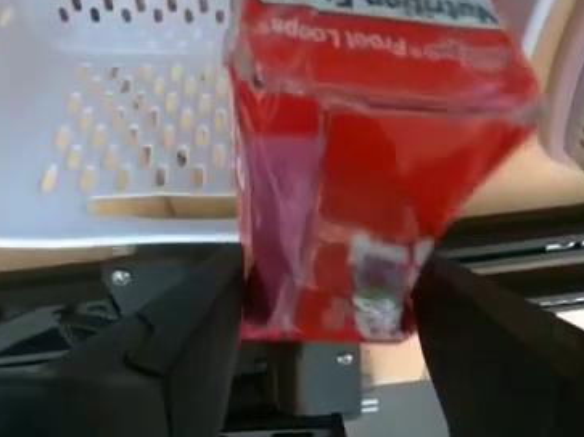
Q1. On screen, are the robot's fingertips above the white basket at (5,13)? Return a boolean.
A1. False

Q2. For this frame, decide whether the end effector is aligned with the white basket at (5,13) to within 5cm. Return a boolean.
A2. False

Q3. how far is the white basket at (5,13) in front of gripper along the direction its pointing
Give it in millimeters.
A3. 82

